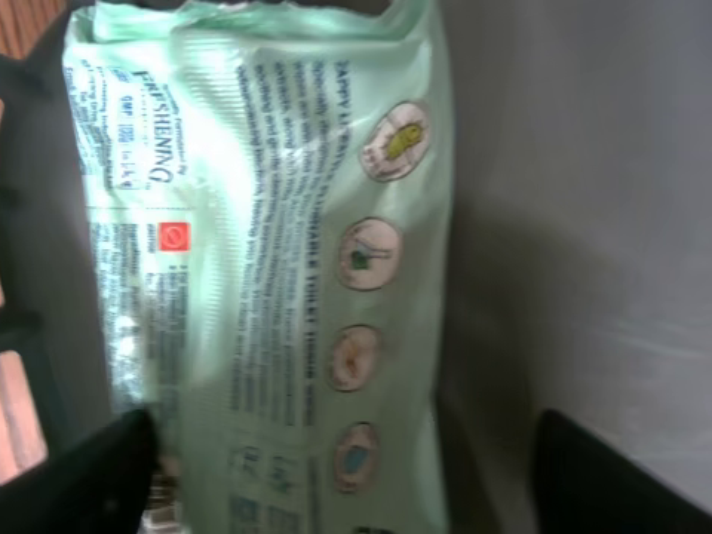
- distant one of pixel <709, 162>, pixel <246, 126>: pixel <709, 162>
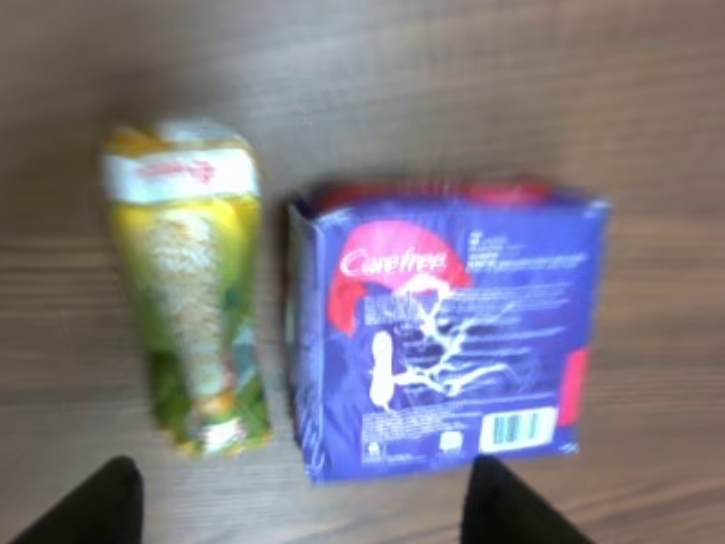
- distant one of pixel <78, 122>, pixel <628, 98>: pixel <628, 98>
